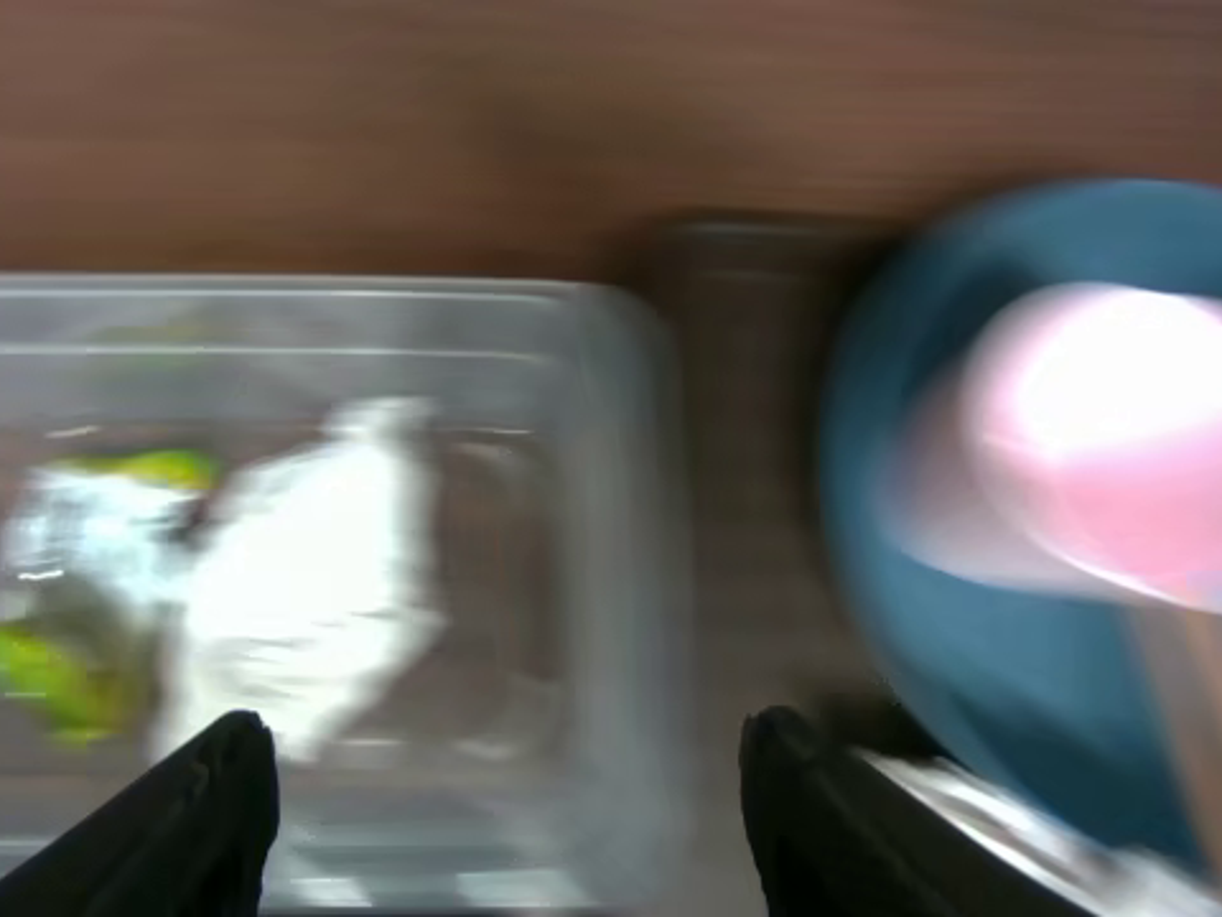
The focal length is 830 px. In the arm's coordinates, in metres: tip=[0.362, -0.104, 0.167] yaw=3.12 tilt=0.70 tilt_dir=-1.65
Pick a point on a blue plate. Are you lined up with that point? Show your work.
Blue plate: at (1011, 663)
Going straight down, the gripper lands at: (467, 697)
Offset right in the image ≈ 0.178 m
Offset up in the image ≈ 0.012 m
Image right, in the arm's axes = (cos(yaw), sin(yaw)) = (cos(3.12), sin(3.12)) = (-1.000, 0.022)
Image up, in the arm's axes = (-sin(yaw), cos(yaw)) = (-0.022, -1.000)
Move = offset right * image right + offset up * image up = 0.178 * (-1.000, 0.022) + 0.012 * (-0.022, -1.000) = (-0.178, -0.008) m
Target = tip + move = (0.362, -0.104) + (-0.178, -0.008) = (0.184, -0.112) m
Length of the move = sqrt((-0.178)^2 + (-0.008)^2) = 0.178 m
Lined up (within 0.02 m)? 0.178 >= 0.02, so no
